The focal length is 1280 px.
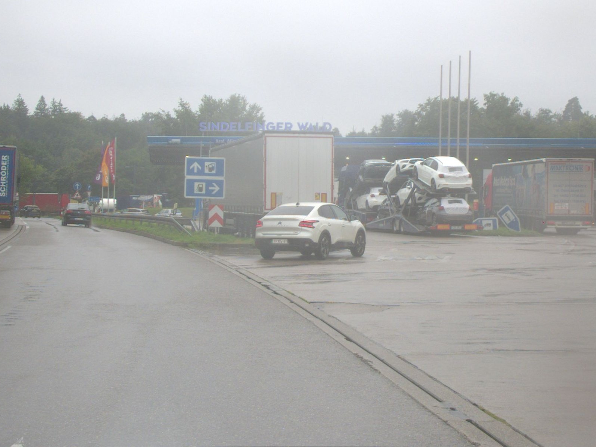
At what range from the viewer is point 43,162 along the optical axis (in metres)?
62.3

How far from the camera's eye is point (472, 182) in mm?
58163

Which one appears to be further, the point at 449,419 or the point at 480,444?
the point at 449,419

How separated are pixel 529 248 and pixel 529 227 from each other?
1.04 m

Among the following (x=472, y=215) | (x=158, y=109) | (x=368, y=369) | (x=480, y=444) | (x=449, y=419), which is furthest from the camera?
(x=472, y=215)

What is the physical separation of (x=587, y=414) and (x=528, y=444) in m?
1.23

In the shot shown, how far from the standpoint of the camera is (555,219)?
2484 inches

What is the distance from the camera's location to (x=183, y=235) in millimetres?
45476

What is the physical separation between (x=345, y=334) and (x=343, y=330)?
27.2 inches

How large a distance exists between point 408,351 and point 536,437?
198 inches

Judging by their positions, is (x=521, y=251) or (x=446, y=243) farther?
(x=521, y=251)

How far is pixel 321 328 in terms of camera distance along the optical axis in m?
15.8

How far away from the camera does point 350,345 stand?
1381 centimetres

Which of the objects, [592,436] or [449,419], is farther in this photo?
[449,419]

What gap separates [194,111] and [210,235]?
5817 mm

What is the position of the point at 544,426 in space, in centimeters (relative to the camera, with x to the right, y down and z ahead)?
(166, 135, 856)

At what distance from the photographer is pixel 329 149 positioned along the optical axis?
45248 millimetres

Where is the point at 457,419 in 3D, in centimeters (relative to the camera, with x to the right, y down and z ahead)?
(116, 141, 924)

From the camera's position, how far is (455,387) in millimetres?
10720

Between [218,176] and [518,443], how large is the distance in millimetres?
39737

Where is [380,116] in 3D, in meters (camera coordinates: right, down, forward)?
(2.93, -3.78, 45.28)

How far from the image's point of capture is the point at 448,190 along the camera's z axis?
58262 mm

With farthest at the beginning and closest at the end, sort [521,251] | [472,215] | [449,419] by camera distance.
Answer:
[521,251] > [472,215] > [449,419]
